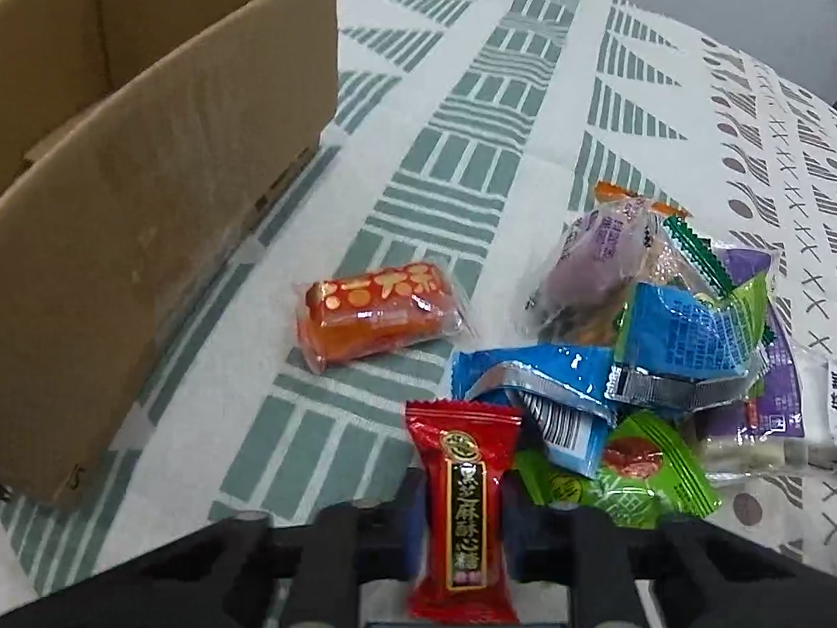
> If the purple bun at (604, 254) drifted to the right in the image, would it gain clearance from the red candy bar at (463, 508)?
Yes
> If a person has spotted the orange packet at (375, 314), is looking leftward in the picture the right advice for finding the green packet at (639, 476)?
No
> If the picture were reflected across its vertical centre line, is the green packet at (639, 476) then to the right or left of the red candy bar at (463, 508)?
Left
> Does the open cardboard box at (119, 170) come after or before the image centre in a right-to-left scan?
After
> In the camera image, is it false that the purple bun at (604, 254) isn't on the orange packet at (375, 314)'s left?
No
